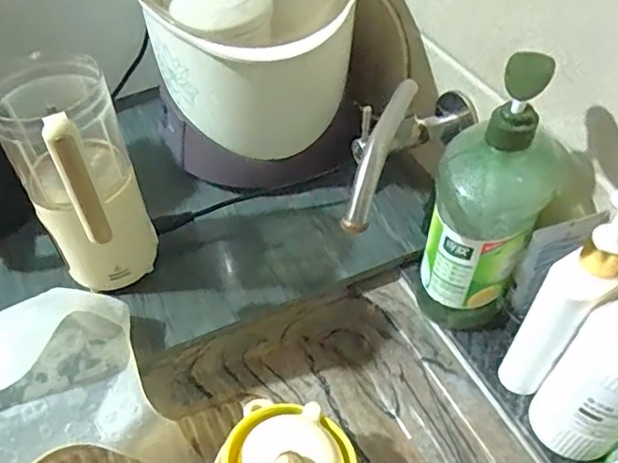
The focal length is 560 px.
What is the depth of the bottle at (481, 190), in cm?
49.9
